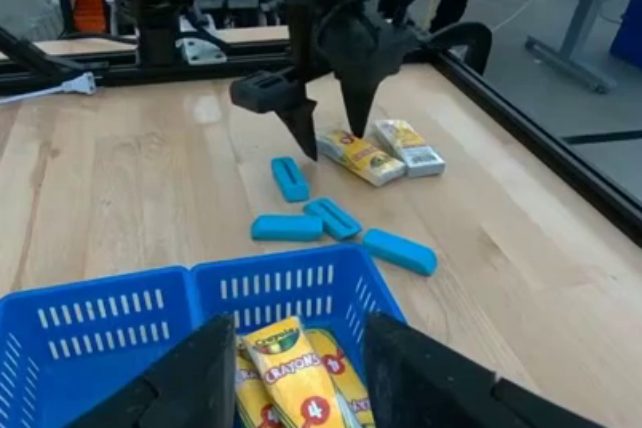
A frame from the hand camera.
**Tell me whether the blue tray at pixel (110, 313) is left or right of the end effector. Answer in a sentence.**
In this image, the blue tray at pixel (110, 313) sits on the gripper's left.

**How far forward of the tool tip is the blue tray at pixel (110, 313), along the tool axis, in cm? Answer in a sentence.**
In the gripper's forward direction, the gap from the tips to the blue tray at pixel (110, 313) measures 19.2 cm.

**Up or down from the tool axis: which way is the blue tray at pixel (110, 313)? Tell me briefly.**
Move the gripper down.

